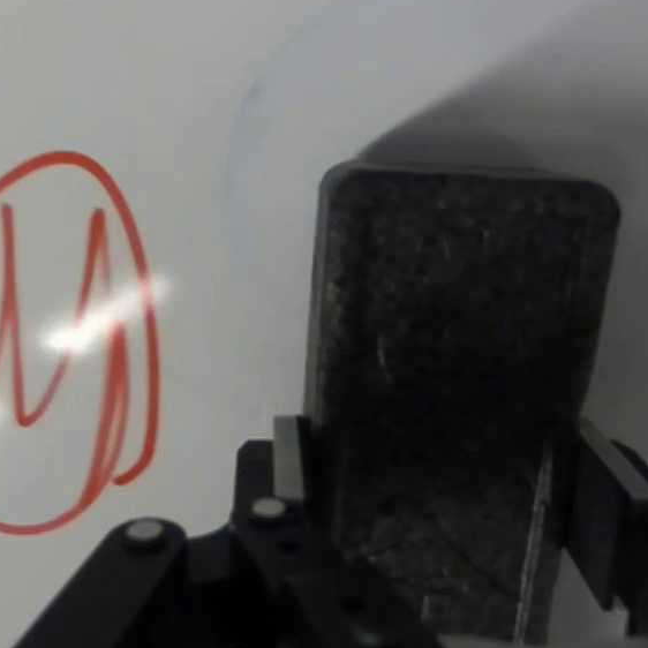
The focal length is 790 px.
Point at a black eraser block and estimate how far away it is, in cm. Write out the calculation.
Location: (461, 251)
Endpoints: (307, 381), (578, 412)
Apparent size = √((578 - 307)² + (412 - 381)²) = 273 px
Actual size ≈ 5.0 cm
Depth = focal length · actual size / apparent size = 790 · 5.0 / 273 = 14.5 cm
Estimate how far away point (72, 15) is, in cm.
16.0
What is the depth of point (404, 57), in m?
0.154
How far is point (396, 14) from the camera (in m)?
0.152
